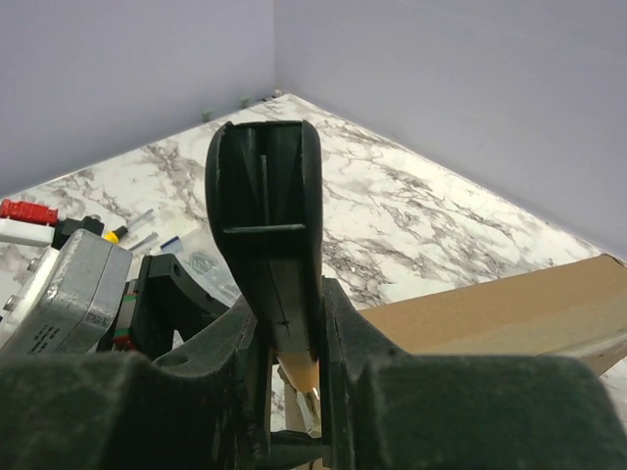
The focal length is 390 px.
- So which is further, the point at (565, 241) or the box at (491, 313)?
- the point at (565, 241)
